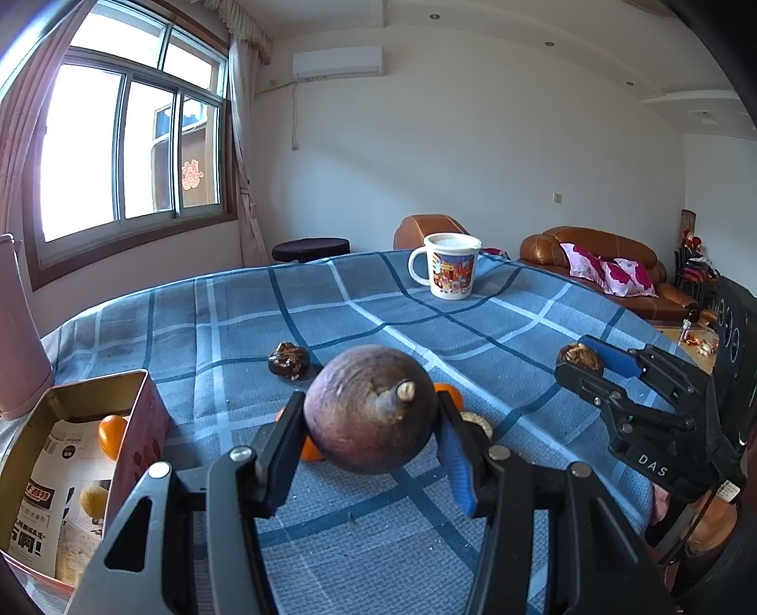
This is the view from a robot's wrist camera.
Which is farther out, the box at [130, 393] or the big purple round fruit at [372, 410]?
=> the box
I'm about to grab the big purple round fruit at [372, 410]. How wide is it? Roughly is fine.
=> 5 cm
